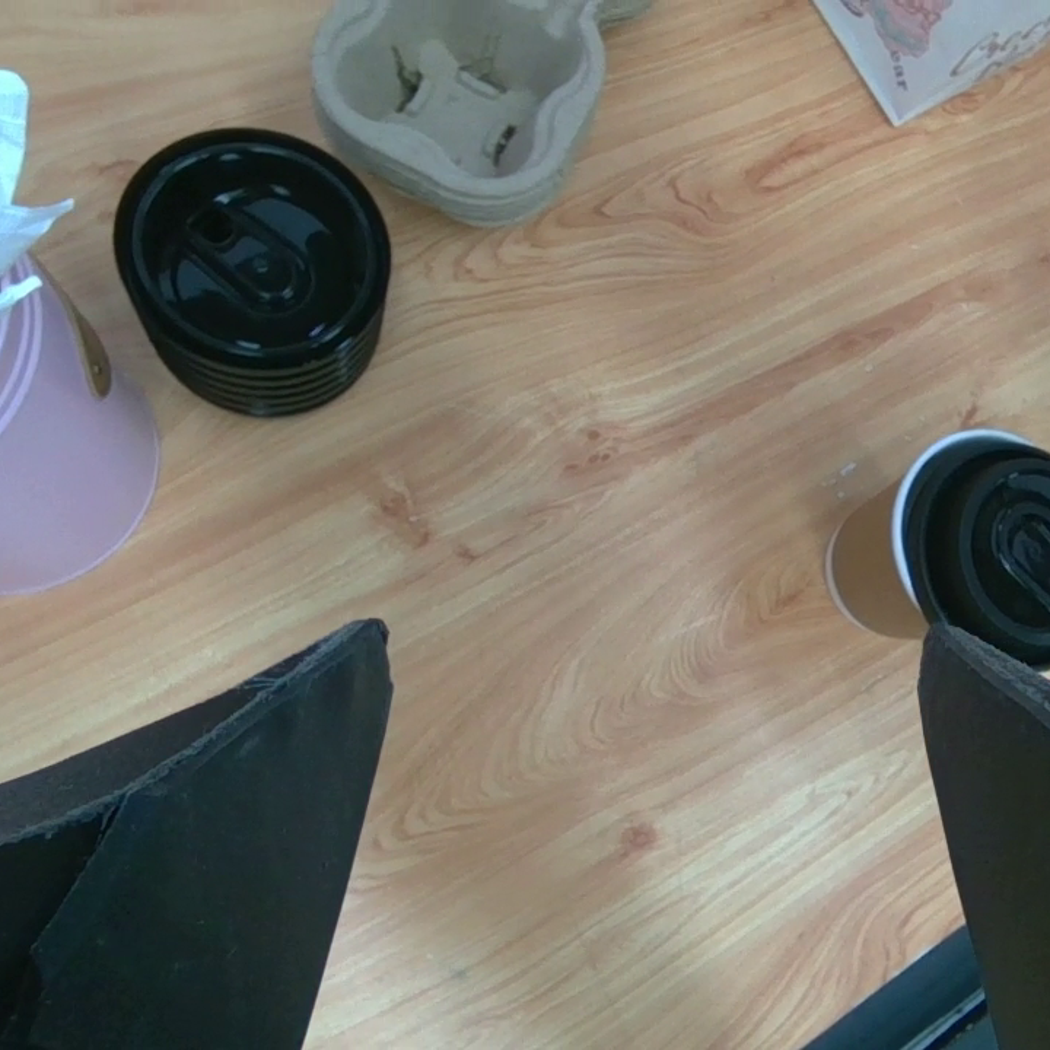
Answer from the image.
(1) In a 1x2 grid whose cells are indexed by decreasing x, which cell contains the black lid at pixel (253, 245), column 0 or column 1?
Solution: Column 1
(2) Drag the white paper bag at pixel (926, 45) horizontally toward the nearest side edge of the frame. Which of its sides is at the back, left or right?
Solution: Left
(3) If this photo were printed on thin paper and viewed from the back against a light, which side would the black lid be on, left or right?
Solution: Right
